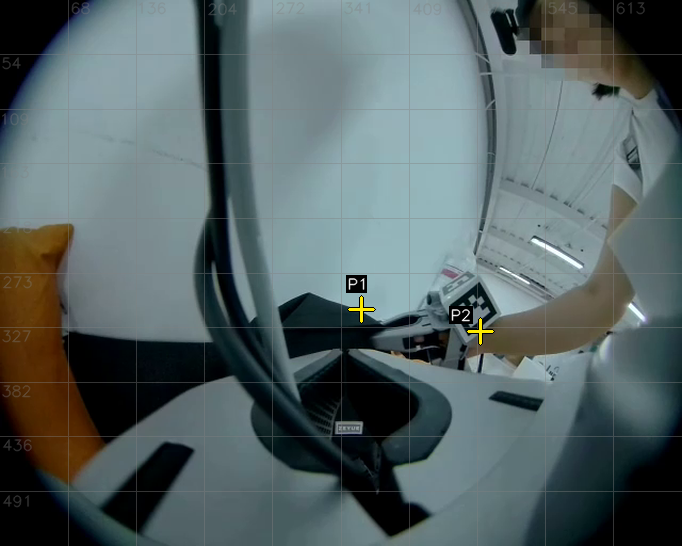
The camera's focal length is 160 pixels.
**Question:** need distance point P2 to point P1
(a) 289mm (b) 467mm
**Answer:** b

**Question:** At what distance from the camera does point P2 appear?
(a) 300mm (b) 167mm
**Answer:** b

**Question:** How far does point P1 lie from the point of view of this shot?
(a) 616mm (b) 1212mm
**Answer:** a

